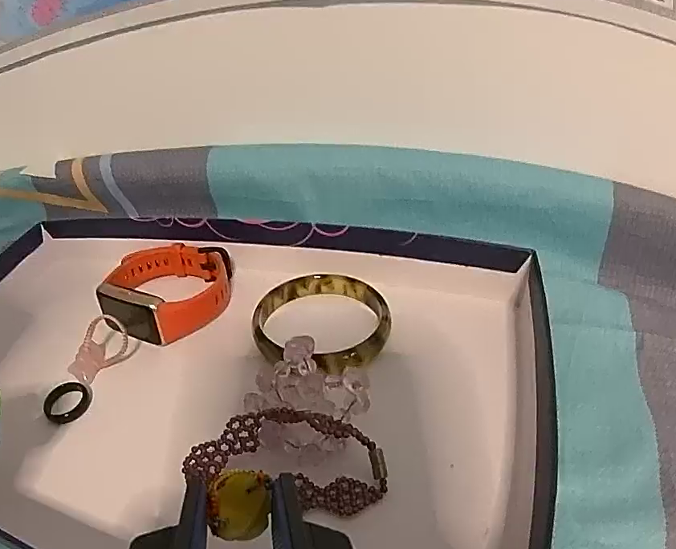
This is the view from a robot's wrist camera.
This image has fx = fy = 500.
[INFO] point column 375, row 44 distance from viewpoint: 27 centimetres
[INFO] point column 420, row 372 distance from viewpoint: 20 centimetres
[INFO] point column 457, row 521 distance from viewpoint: 14 centimetres
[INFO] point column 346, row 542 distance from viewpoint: 9 centimetres
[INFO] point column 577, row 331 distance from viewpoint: 21 centimetres
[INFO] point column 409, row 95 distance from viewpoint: 28 centimetres
